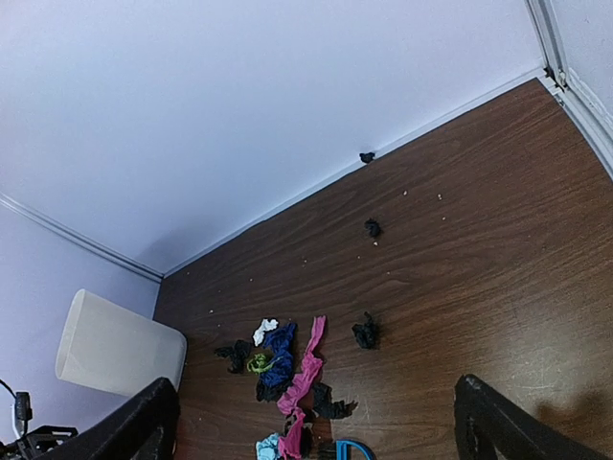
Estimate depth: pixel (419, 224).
16.7 in.
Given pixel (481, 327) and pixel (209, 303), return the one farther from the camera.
Pixel (209, 303).
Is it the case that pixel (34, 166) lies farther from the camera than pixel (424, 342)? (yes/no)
Yes.
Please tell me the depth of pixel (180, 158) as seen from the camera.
23.6 in.
